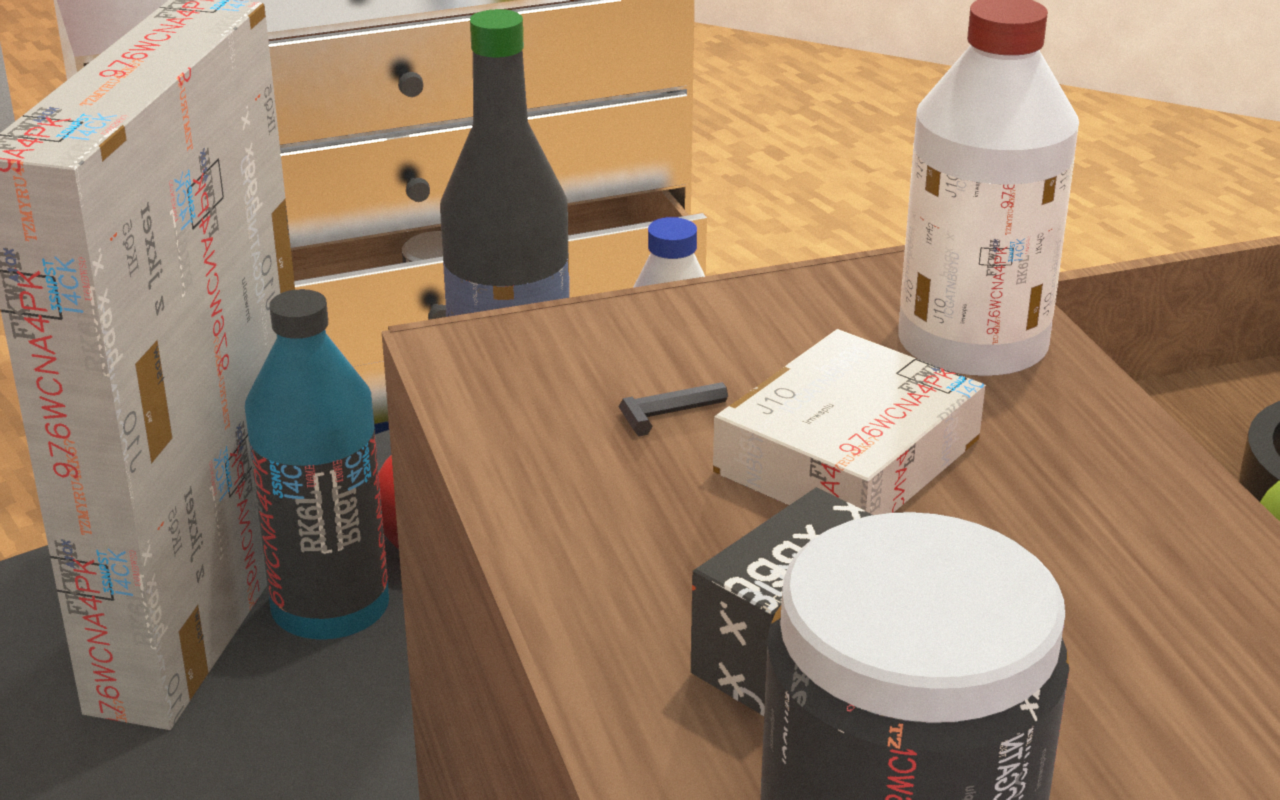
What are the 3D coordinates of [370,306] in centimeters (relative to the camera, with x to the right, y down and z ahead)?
(-30.2, -10.5, 215.8)

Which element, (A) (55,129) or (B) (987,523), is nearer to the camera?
(B) (987,523)

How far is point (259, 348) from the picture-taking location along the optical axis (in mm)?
1079

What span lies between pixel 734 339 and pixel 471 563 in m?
0.178

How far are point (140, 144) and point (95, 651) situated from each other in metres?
0.277

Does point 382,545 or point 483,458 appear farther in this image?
point 382,545

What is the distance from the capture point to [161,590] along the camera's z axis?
39.23 inches

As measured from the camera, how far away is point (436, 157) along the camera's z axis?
217.0cm

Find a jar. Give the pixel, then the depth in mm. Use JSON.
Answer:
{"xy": [914, 666], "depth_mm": 484}

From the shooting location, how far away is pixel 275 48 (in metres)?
2.039

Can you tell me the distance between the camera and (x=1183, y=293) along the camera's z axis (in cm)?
94.9

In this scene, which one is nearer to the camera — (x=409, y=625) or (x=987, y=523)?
(x=987, y=523)

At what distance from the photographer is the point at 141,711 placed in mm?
1027

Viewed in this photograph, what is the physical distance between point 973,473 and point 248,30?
18.98 inches

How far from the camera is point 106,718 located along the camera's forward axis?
1037 mm

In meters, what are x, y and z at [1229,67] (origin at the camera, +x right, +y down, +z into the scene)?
(1.038, -0.585, 3.393)

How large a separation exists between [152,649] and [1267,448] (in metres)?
0.563

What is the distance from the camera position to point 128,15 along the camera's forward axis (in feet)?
6.824
